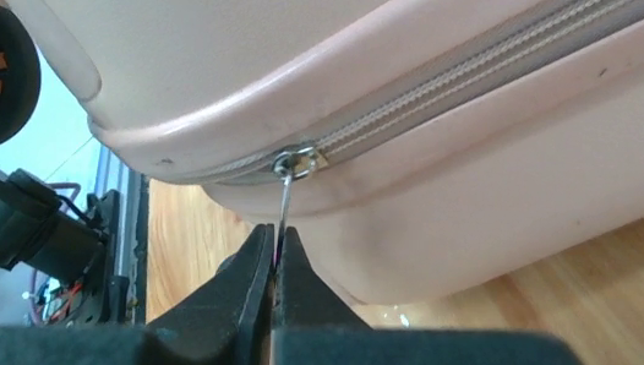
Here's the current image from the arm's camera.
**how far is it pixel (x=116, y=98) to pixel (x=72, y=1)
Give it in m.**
I get 0.024 metres.

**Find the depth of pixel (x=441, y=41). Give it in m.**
Looks like 0.114 metres.

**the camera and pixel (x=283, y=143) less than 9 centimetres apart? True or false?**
false

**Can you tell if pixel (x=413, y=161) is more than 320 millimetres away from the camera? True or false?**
false

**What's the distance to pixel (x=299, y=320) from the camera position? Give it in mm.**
About 81 millimetres from the camera.

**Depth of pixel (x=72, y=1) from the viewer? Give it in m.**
It's roughly 0.111 metres from the lens.

